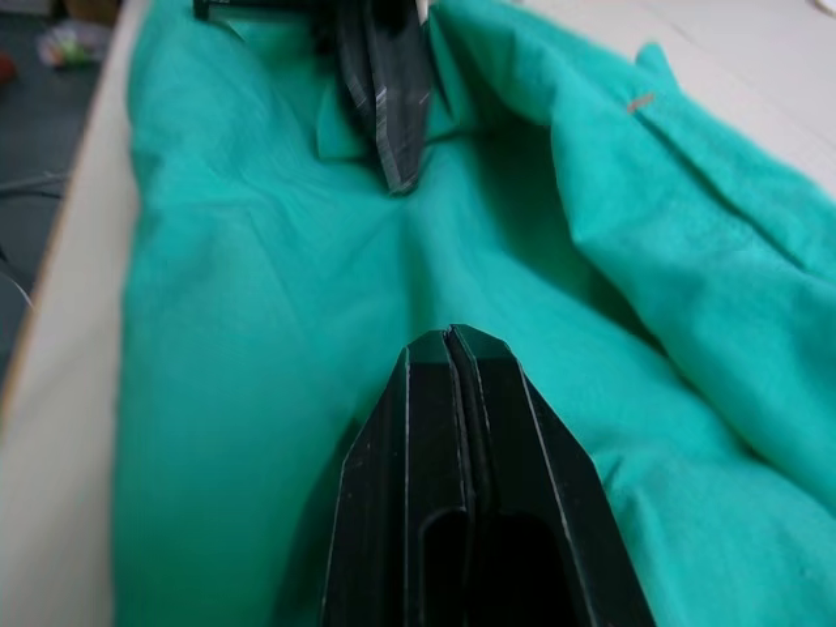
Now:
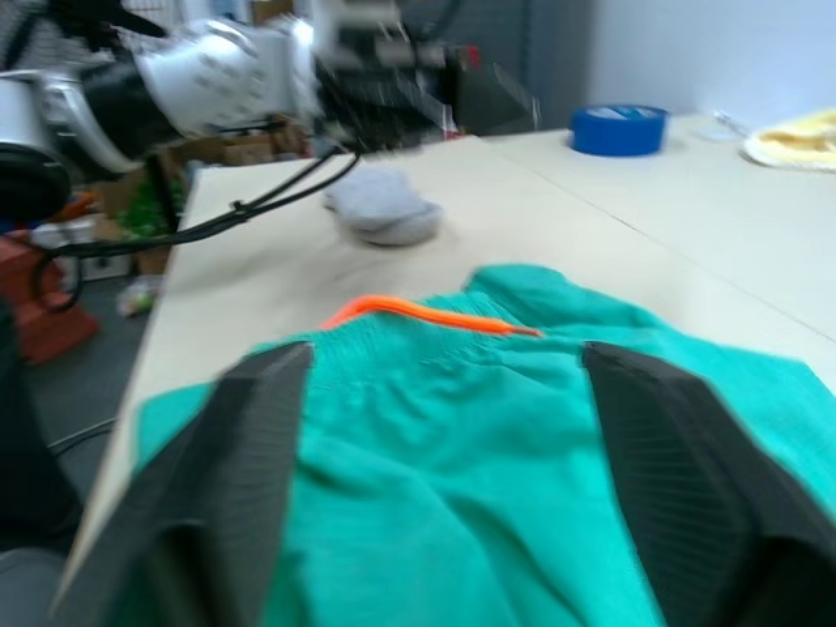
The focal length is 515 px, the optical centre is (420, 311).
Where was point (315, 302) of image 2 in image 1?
hidden
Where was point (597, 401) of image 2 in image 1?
on the gripper
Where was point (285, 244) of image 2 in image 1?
out of view
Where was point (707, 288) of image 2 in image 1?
[760, 118]
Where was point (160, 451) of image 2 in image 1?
on the gripper
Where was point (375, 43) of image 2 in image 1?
out of view
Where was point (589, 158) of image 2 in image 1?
out of view
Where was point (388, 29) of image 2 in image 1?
out of view
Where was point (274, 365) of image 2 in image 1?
on the gripper
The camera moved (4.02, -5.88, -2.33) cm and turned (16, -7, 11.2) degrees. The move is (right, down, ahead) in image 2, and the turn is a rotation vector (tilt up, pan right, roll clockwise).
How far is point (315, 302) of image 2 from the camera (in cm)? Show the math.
Same point in image 1: hidden, so can't triangulate
Depth by eye ≈ 34.6 cm
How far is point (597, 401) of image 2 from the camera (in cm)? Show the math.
Same point in image 1: it moves with the camera, so can't triangulate
Depth by eye ≈ 9.6 cm
